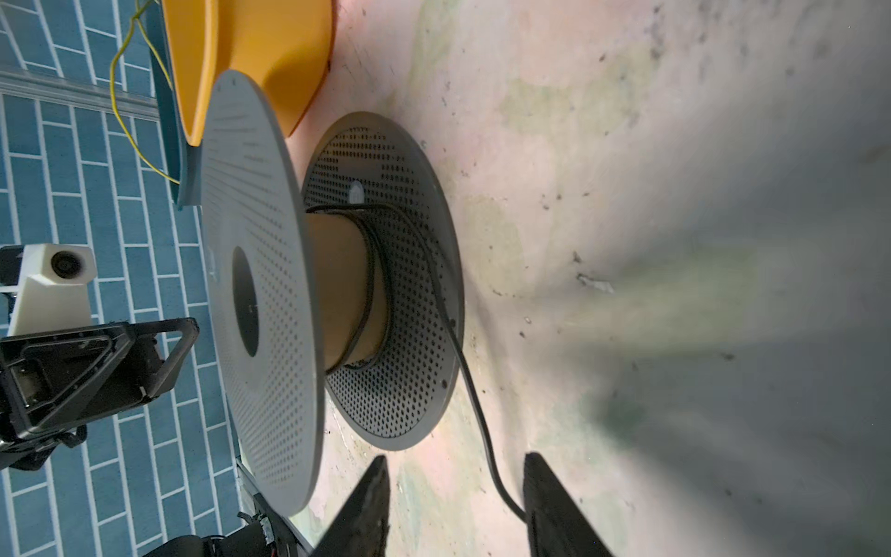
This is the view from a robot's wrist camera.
Query: To slide the grey perforated spool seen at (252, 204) toward the centre of the photo, which side of it should I push, right or left?
Result: left
Query: Mirror this picture across its vertical midline: is the grey perforated spool now right or left of centre?
Result: right
